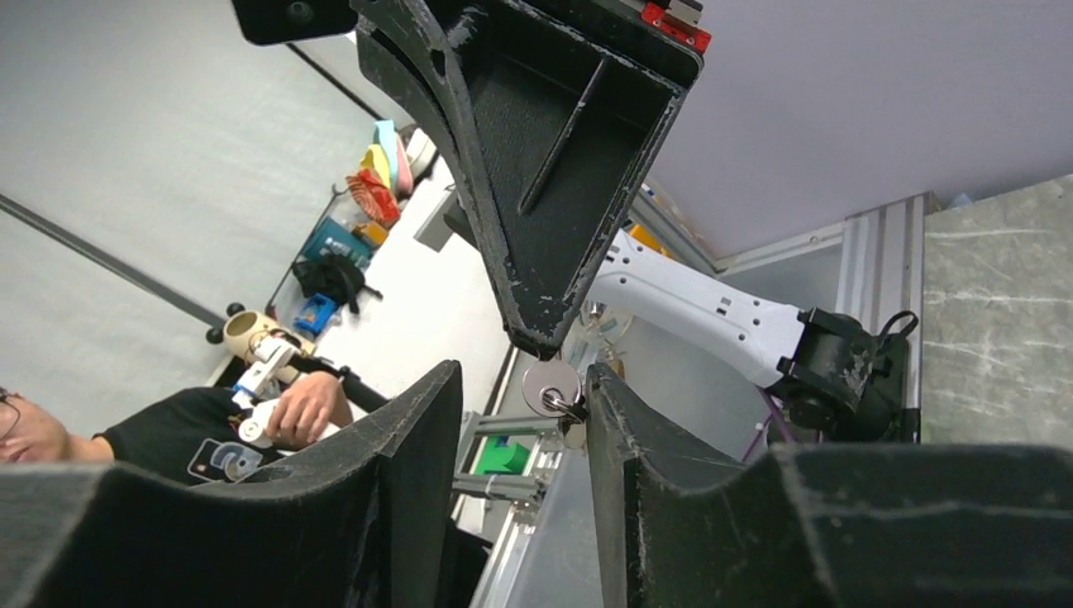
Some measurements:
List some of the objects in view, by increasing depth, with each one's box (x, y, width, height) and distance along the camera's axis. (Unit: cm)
- black bag: [292, 253, 90, 61]; 252.2 cm
- blue box: [294, 294, 44, 43]; 254.0 cm
- teal box: [302, 218, 70, 51]; 274.4 cm
- red plastic bag: [347, 168, 54, 60]; 284.7 cm

